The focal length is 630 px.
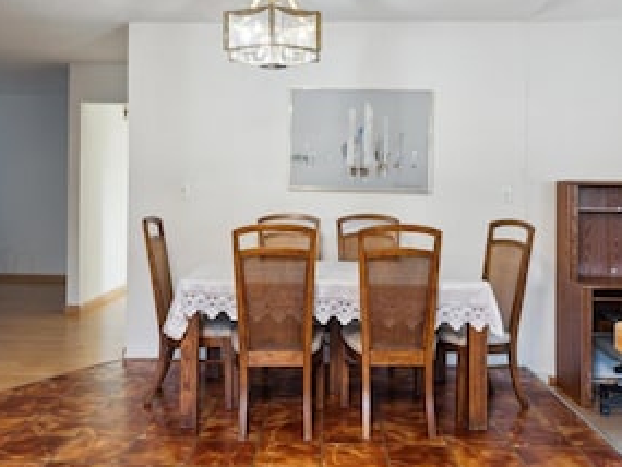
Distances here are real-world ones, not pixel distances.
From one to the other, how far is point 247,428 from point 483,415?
1184 millimetres

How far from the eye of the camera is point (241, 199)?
4.47 meters

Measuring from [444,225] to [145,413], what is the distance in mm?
2308

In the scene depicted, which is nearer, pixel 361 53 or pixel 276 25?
pixel 276 25

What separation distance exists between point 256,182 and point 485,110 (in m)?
1.67

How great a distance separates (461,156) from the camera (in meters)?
4.39

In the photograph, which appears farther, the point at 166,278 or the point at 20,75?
the point at 20,75

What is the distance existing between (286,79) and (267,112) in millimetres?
266

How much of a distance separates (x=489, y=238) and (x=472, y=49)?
1368 millimetres

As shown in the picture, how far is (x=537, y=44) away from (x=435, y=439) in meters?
2.74

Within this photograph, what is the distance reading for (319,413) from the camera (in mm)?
3426

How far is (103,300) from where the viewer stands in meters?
6.70

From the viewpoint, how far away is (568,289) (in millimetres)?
4007

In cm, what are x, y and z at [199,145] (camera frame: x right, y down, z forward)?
(-79, -63, 445)

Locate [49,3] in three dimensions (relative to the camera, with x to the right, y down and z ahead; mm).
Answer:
(-1685, -1485, 3972)

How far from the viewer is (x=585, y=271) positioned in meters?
4.21

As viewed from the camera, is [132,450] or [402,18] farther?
[402,18]

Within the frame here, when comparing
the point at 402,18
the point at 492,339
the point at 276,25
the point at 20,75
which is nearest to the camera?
the point at 276,25

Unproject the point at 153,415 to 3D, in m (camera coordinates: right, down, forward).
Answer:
(-0.83, 0.95, 3.41)

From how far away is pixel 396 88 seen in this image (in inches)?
172

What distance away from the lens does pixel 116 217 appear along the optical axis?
7495 millimetres

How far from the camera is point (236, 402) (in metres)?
3.56

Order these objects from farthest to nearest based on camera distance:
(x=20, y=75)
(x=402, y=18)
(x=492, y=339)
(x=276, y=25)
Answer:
(x=20, y=75) → (x=402, y=18) → (x=492, y=339) → (x=276, y=25)
